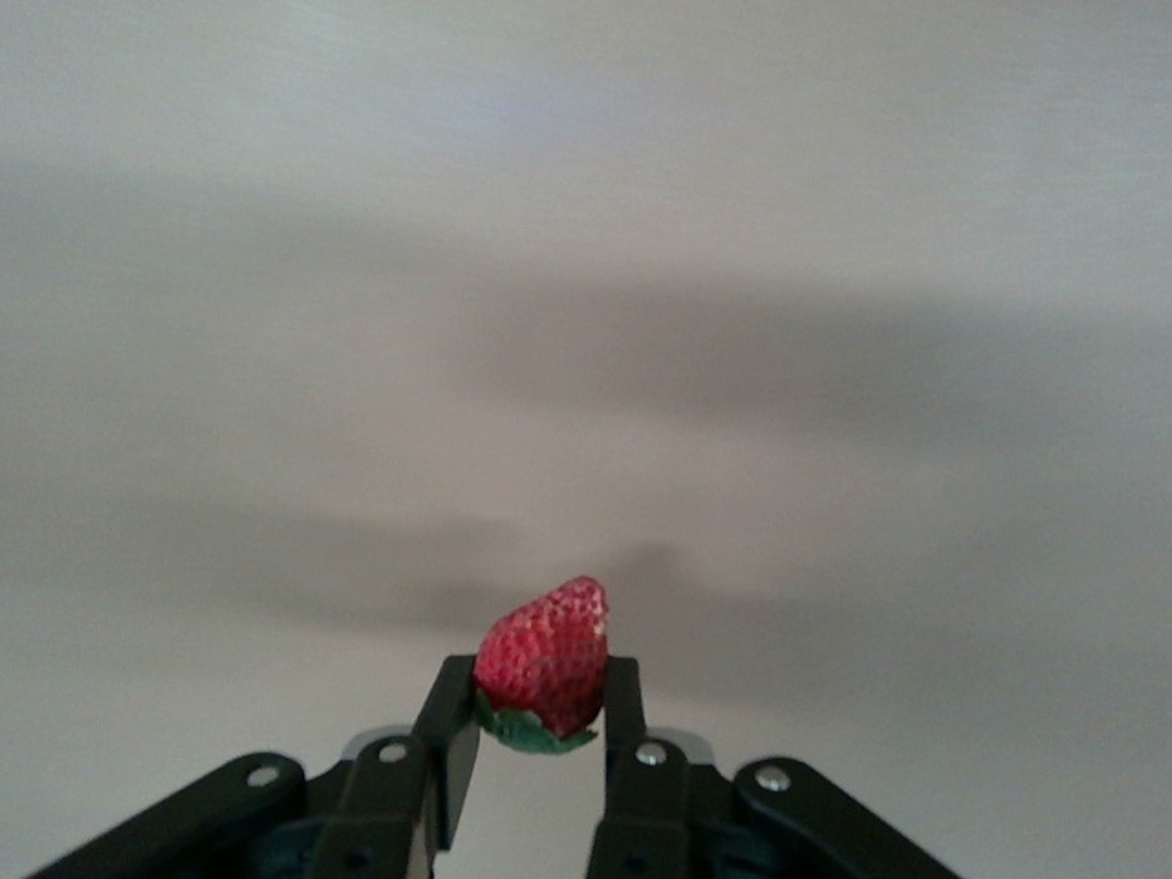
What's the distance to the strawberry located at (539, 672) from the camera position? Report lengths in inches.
5.4 in
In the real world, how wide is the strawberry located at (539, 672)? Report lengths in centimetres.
2.7 cm
